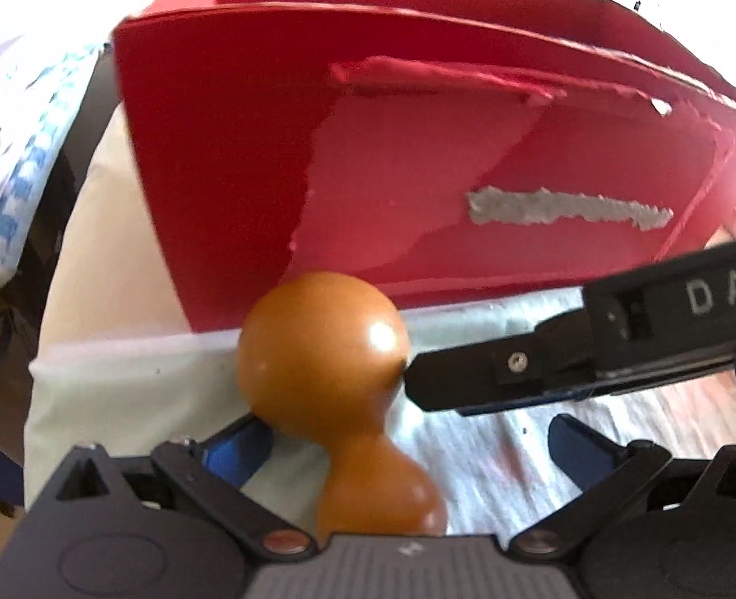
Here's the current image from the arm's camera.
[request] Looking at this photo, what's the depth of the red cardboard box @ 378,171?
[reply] approximately 12.8 cm
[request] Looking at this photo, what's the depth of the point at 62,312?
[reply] approximately 17.8 cm
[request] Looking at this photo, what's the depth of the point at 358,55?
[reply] approximately 9.5 cm
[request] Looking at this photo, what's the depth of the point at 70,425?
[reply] approximately 14.5 cm
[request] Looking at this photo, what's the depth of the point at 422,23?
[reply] approximately 9.0 cm
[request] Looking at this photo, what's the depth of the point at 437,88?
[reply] approximately 10.5 cm
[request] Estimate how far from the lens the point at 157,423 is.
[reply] approximately 15.0 cm
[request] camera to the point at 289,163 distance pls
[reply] approximately 12.0 cm
